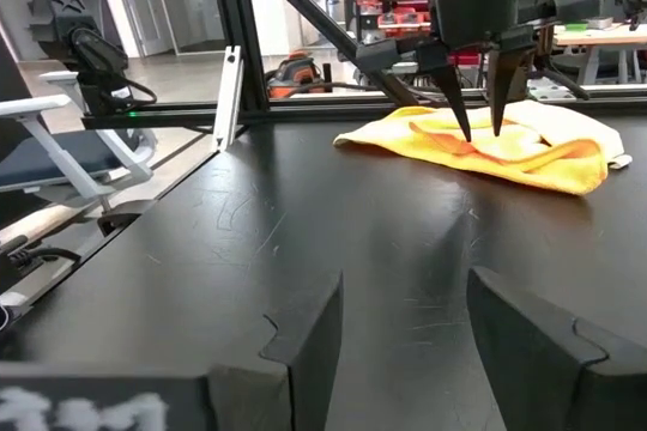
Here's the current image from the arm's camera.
Am I, at my fingertips, closer than 40 mm to the white label at 23,411? Yes or no?
no

quick check: the towel at 552,150 left or right of the tool tip
right

Ignoring left-right and up-down, how far ahead of the fingers along the gripper's axis is the towel at 552,150, in millimetres?
228 mm

